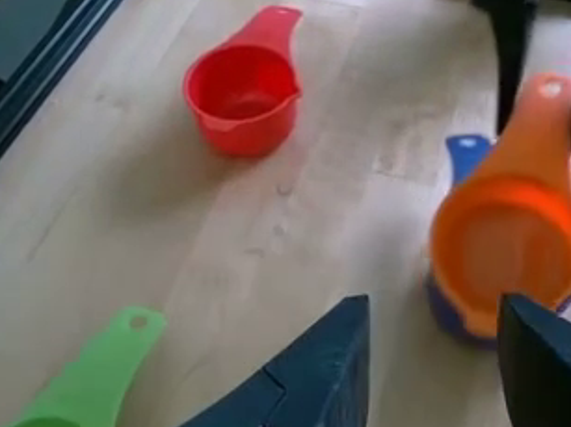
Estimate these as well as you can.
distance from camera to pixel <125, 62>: 50.2 centimetres
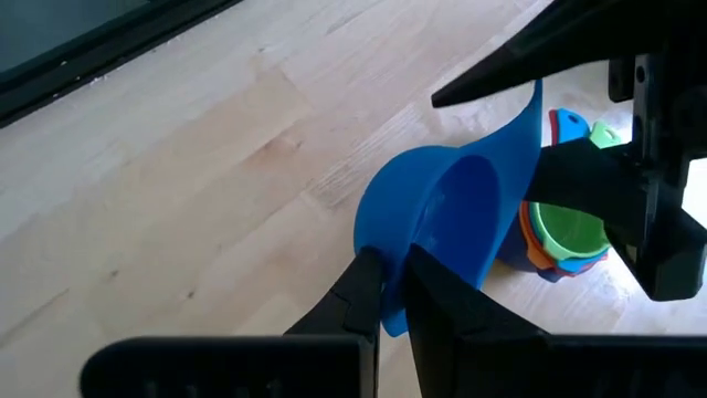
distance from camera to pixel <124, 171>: 24.8 centimetres
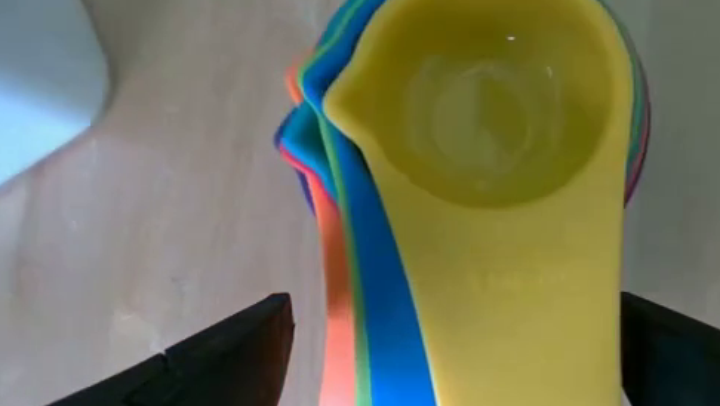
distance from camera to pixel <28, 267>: 20.5 centimetres
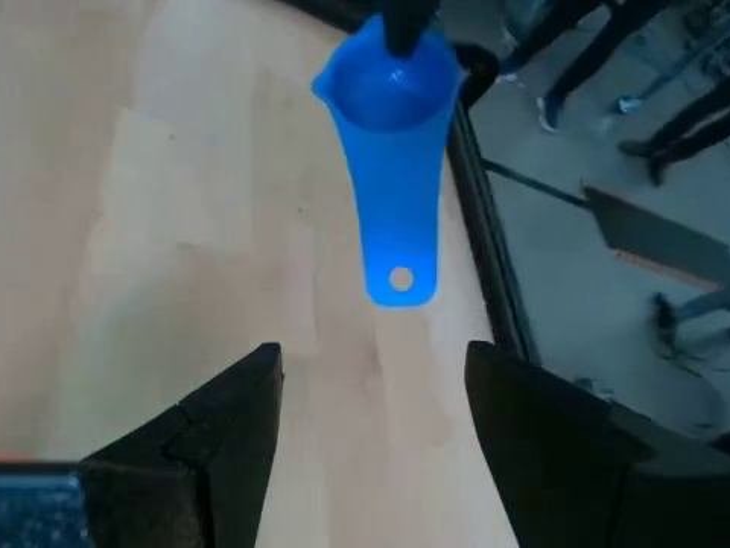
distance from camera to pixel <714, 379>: 220.4 centimetres
